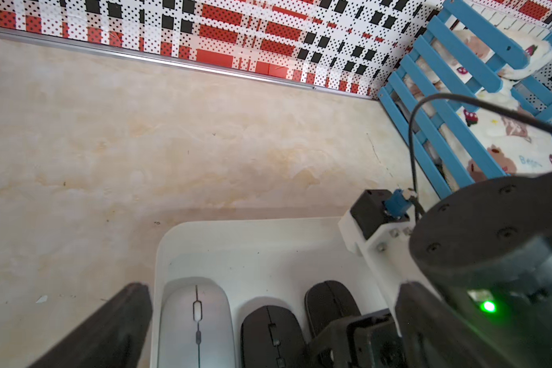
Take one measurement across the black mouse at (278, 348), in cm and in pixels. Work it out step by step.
Actual size ≈ 5.4 cm
Opposite edges: (241, 351), (305, 346)
Size in pixels = √((305 − 241)² + (351 − 346)²) = 64 px
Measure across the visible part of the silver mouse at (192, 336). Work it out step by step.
Actual size ≈ 5.7 cm
Opposite edges: (159, 336), (233, 336)
Size in pixels = 233 − 159 = 74 px
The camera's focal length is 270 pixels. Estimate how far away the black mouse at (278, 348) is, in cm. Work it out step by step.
Distance from the camera = focal length × actual size / size in pixels = 270 × 5.4 / 64 = 22.8 cm
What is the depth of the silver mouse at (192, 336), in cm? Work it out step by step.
Distance from the camera = focal length × actual size / size in pixels = 270 × 5.7 / 74 = 20.8 cm
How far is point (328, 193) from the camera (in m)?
0.385
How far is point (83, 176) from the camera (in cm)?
28.9
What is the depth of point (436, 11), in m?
0.526
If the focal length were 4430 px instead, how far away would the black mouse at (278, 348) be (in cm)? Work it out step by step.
Distance from the camera = focal length × actual size / size in pixels = 4430 × 5.4 / 64 = 373.8 cm
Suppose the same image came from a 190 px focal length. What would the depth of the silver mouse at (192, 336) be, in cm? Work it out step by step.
Distance from the camera = focal length × actual size / size in pixels = 190 × 5.7 / 74 = 14.6 cm
